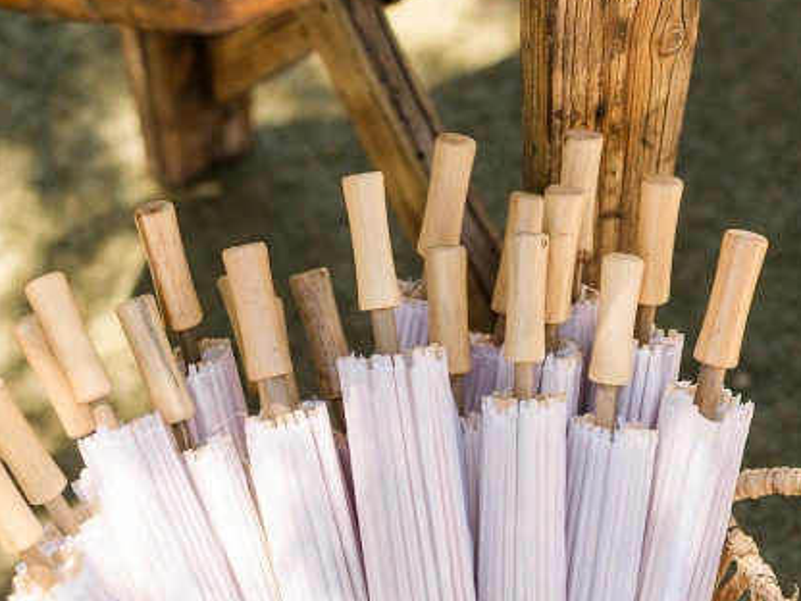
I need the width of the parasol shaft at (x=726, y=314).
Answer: 0.03 m
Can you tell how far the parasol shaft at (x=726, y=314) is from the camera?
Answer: 1.48 m
